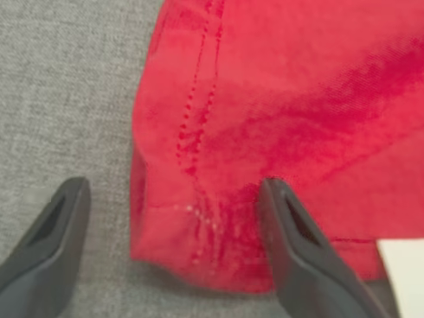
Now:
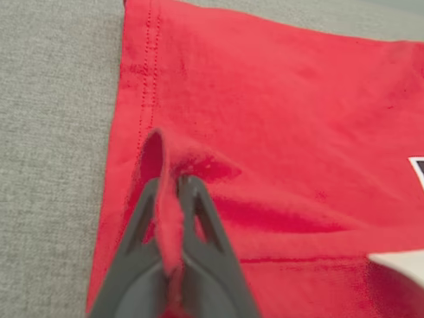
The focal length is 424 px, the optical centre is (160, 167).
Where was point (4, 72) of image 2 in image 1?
out of view
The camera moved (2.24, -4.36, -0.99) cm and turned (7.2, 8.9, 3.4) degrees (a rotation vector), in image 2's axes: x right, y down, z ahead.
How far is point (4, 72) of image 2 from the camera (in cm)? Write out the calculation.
Match in image 1: out of view, so can't triangulate
Estimated depth: about 19.5 cm
